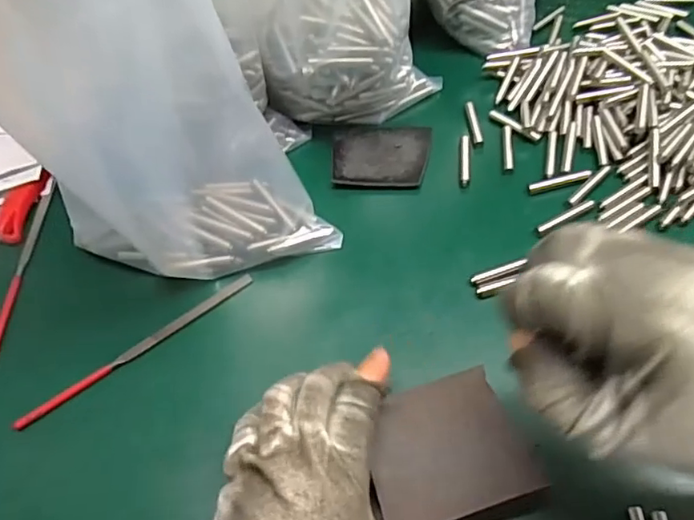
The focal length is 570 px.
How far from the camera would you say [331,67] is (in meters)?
0.414

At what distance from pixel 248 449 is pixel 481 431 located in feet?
0.381

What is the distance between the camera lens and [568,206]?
0.394 m

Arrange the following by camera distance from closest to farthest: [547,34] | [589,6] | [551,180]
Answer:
[551,180] → [547,34] → [589,6]

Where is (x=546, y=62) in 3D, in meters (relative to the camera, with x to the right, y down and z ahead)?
(0.169, -0.168, 0.470)

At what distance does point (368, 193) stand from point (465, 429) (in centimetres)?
19.9

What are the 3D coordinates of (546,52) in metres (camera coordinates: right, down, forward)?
(0.171, -0.177, 0.474)

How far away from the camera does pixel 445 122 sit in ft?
1.513

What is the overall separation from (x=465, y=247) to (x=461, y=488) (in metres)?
0.165

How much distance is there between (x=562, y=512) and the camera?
0.284 m

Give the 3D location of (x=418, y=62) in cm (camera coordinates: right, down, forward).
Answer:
(6.5, -18.1, 51.4)

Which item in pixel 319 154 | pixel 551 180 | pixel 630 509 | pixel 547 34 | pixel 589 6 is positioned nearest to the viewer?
pixel 630 509

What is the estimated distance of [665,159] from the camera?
0.392 m

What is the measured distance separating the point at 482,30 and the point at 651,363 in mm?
398

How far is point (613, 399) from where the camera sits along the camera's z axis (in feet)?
0.607

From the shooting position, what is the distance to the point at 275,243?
387 mm

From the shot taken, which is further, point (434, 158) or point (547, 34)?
point (547, 34)

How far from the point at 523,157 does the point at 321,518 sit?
30.2cm

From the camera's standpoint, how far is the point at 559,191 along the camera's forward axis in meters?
0.404

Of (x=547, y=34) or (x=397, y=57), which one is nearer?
(x=397, y=57)

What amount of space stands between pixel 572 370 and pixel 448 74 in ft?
1.201

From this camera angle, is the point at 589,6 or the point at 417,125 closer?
the point at 417,125

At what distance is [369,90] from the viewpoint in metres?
0.436
